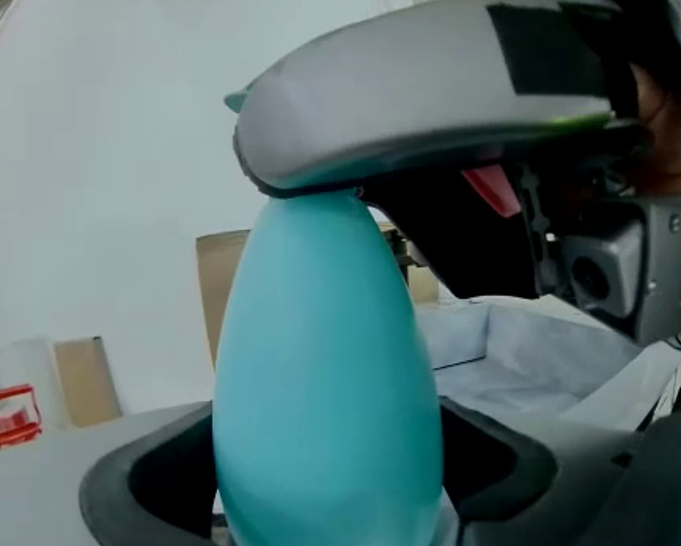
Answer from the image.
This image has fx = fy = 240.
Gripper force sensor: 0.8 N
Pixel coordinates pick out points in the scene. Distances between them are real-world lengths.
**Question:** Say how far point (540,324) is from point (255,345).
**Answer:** 0.500 m

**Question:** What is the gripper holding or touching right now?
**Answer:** It is touching a smooth, rounded teal object that looks like a bottle.

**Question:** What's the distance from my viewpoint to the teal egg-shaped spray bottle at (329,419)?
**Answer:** 0.058 m

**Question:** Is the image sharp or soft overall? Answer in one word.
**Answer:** Soft

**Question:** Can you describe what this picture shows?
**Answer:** A close-up from a robot gripper shows a smooth teal, egg-shaped object between dark gripper parts, with a grey device above it and a white wall, cardboard and a pale open container behind.

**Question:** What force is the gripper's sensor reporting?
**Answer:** The gripper's force sensor reads 0.8 N.

